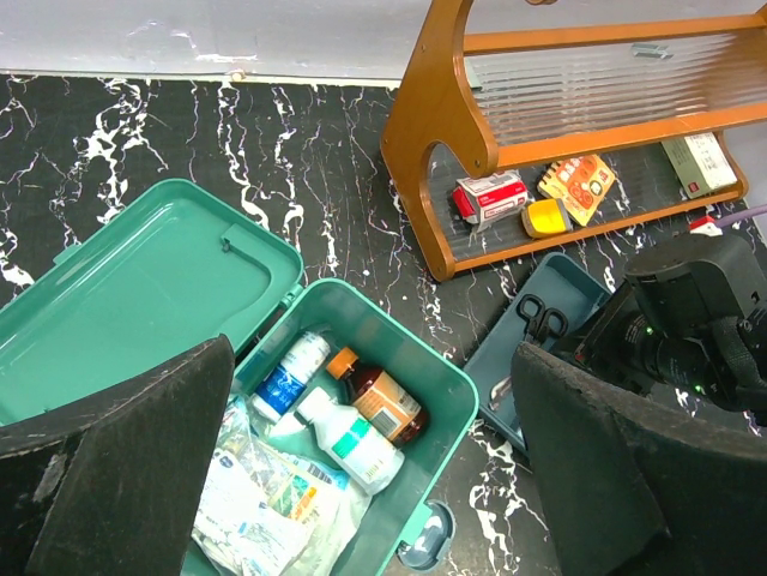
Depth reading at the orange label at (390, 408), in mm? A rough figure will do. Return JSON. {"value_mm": 410}
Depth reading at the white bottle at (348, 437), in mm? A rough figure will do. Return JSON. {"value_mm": 392}
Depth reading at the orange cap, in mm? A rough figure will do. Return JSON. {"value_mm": 424}
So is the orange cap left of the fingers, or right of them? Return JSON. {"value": "left"}
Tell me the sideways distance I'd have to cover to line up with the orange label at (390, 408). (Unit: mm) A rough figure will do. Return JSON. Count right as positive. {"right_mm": 14}
